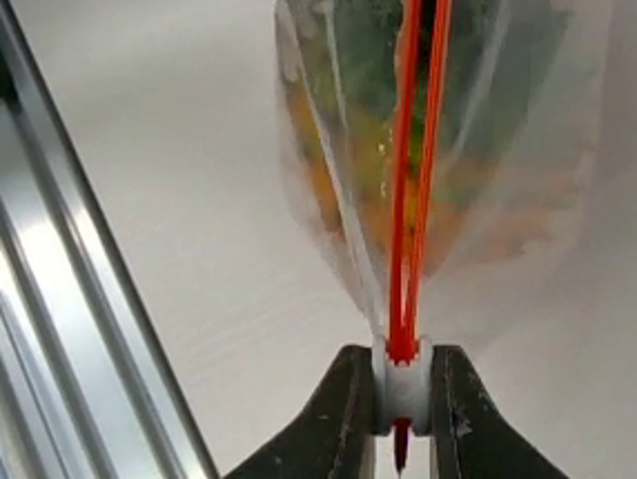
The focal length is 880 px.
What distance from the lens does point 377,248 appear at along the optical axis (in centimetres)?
14.7

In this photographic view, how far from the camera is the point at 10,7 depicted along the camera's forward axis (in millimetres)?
495

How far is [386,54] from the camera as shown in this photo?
0.150 m

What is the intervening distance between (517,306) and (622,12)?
150 millimetres

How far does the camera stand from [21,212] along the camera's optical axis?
465mm

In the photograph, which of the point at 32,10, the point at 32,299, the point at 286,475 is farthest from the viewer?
the point at 32,10

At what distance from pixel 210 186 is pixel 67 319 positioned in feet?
0.314

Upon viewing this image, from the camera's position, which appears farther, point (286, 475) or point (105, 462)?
point (105, 462)

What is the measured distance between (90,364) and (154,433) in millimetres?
48

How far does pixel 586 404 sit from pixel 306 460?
12.05 inches

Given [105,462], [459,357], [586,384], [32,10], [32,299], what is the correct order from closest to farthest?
[459,357], [586,384], [105,462], [32,299], [32,10]

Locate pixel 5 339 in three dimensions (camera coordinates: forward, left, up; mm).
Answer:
(450, 152, -49)

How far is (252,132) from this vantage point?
1.445ft

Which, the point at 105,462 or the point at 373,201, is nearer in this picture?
the point at 373,201

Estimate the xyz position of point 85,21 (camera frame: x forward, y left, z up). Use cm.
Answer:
(47.9, 12.1, 11.5)

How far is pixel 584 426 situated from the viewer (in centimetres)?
37.0

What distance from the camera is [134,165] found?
454 mm

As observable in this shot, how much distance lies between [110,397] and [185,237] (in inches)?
3.32

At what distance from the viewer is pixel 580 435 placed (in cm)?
37.0

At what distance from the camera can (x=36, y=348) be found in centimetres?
44.6

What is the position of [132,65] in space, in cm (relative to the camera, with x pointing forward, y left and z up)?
(46.6, 9.4, 9.0)

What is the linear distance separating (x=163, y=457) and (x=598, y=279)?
0.217 m

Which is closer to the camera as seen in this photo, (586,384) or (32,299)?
(586,384)
